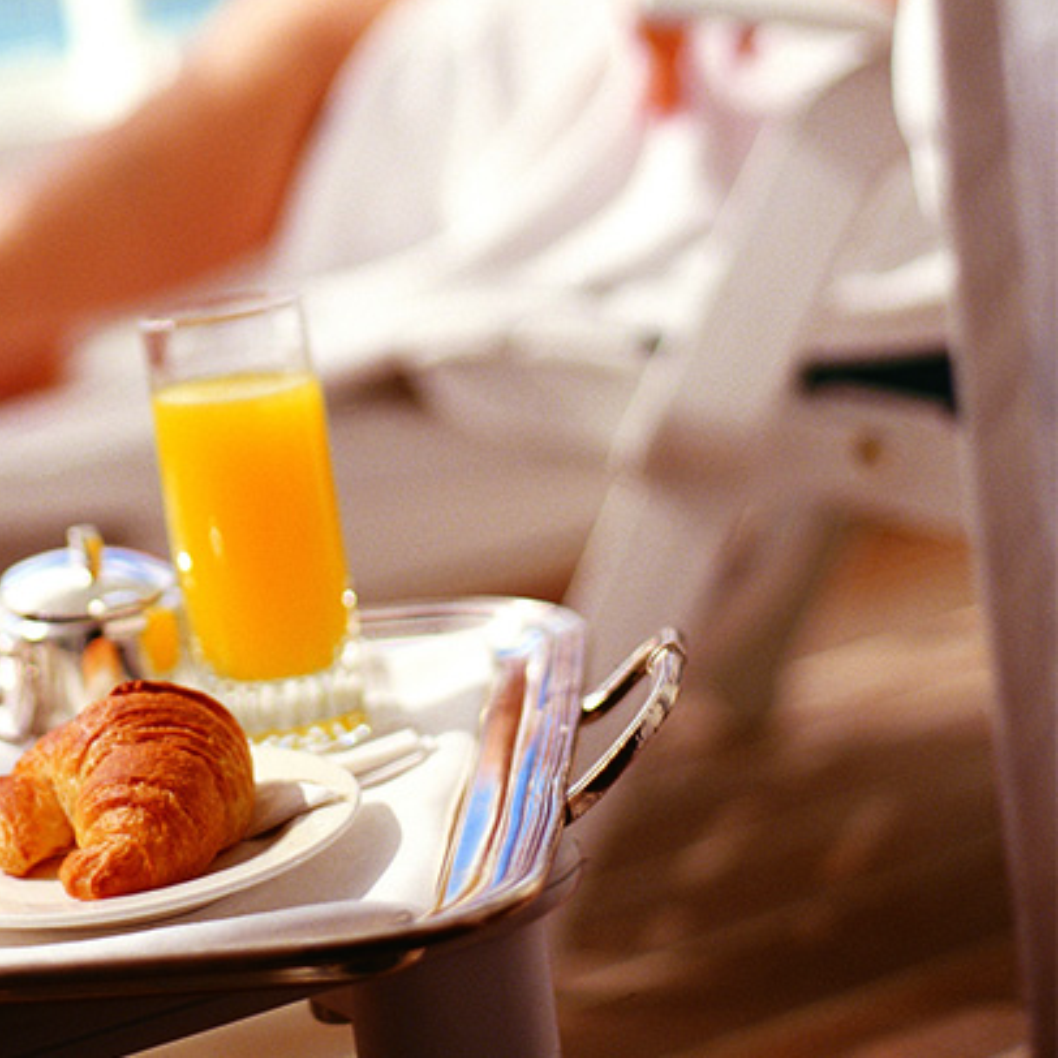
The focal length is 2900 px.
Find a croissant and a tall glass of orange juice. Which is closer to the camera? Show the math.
Croissant: at (126, 793), depth: about 93.8 cm
Tall glass of orange juice: at (254, 514), depth: about 120.4 cm
Depths: 93.8 < 120.4
Closer to the camera: croissant
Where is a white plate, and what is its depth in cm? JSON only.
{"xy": [50, 902], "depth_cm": 92.7}
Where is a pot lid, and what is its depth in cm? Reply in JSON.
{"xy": [84, 582], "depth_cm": 112.1}
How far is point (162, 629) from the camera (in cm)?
113.0
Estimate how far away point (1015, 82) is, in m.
1.26
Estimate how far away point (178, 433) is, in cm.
122.9
